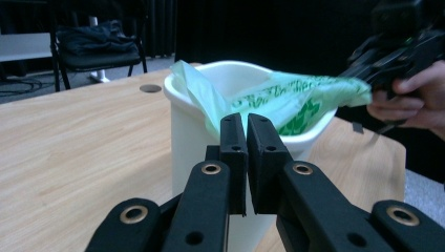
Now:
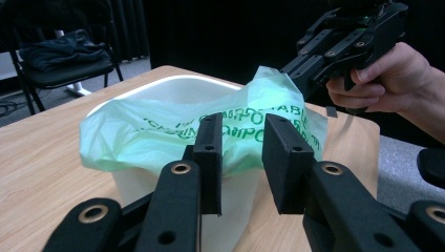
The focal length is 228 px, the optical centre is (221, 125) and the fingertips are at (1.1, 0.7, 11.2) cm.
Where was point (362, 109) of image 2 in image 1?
[400, 122]
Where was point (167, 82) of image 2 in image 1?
[225, 66]
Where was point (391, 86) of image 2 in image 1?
[429, 101]
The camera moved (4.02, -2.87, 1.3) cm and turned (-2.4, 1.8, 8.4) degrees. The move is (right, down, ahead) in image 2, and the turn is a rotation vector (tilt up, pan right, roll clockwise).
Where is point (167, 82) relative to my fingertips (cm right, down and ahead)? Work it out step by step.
Match in image 1: (225, 66)
Lens distortion: small
Without the rotation = (225, 66) rotated by (2.4, -1.8, -8.4) degrees = (208, 56)
Parallax in x = 208 - 167 = 41 px
Pixels from centre = 208 - 221 = -13 px
Depth = (focal length * move right - pixels from centre * move ahead) / parallax = (228 * 4.02 - (-13) * 1.3) / 41 = (916.56 - (-16.9)) / 41 = 933.46 / 41 = 22.8 cm
Right of the camera = (x - centre x) * depth / focal length = (167 - 221) * 22.8 / 228 = -5.4 cm
Down from the camera = (y - centre y) * depth / focal length = (82 - 125) * 22.8 / 228 = -4.3 cm
From the fingertips = (right, down, depth) - fingertips = (-5.4, -4.3, 22.8) - (1.1, 0.7, 11.2) = (-6.5, -5.0, 11.6) cm
Between the fingers? no
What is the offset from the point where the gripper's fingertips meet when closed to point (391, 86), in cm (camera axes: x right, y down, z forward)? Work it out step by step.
Match in image 1: (429, 101)
Lens distortion: small
Without the rotation = (429, 101) rotated by (2.4, -1.8, -8.4) degrees = (412, 63)
Parallax in y = 63 - 86 = -23 px
Pixels from centre = 63 - 125 = -62 px
Depth = (focal length * move down - pixels from centre * move ahead) / parallax = (228 * (-2.87) - (-62) * 1.3) / (-23) = (-654.36 - (-80.6)) / (-23) = -573.76 / (-23) = 24.9 cm
Right of the camera ~ 18.8 cm
Down from the camera ~ -4.3 cm
From the fingertips = (right, down, depth) - fingertips = (18.8, -4.3, 24.9) - (1.1, 0.7, 11.2) = (17.7, -5.0, 13.7) cm
Between the fingers? no
